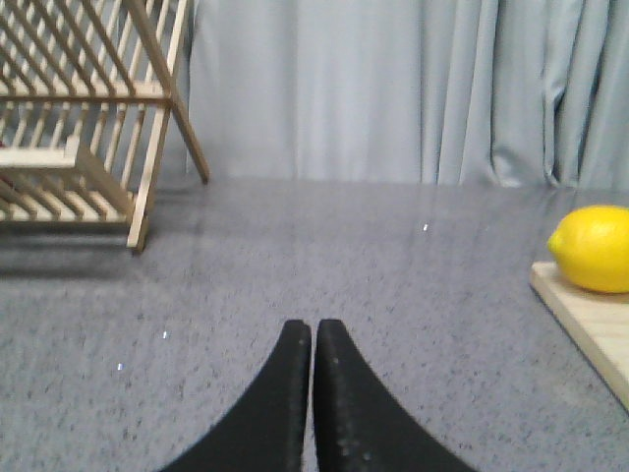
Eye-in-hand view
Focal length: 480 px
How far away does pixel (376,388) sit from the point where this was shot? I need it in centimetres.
8.3

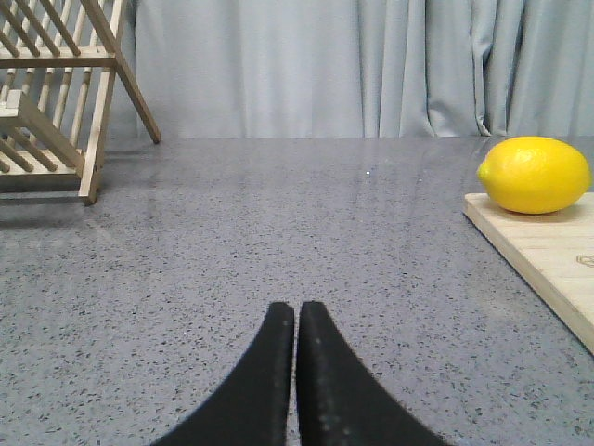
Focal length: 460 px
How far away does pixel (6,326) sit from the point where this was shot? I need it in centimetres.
28.6

